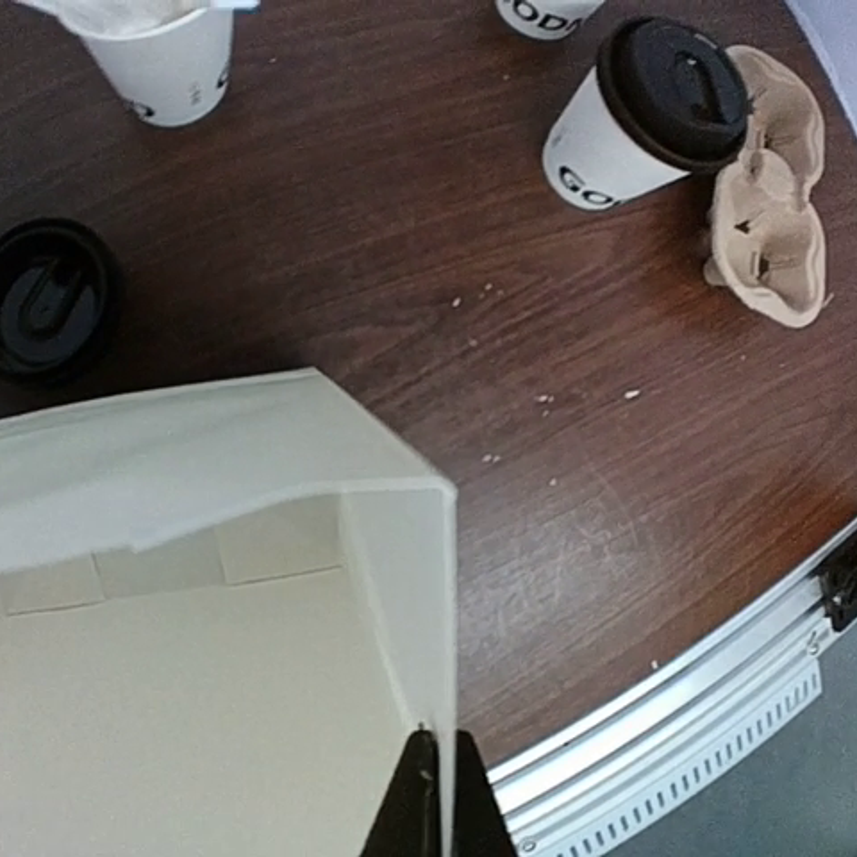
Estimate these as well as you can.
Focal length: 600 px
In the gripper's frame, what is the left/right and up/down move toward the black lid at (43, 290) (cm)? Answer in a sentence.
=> Relative to where the gripper currently aims, the black lid at (43, 290) lies 21.1 cm left and 5.2 cm up.
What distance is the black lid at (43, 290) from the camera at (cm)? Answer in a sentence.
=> The depth of the black lid at (43, 290) is 26.7 cm.
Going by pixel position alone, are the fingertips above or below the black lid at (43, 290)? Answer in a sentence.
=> The fingertips appear below the black lid at (43, 290) in the photo.
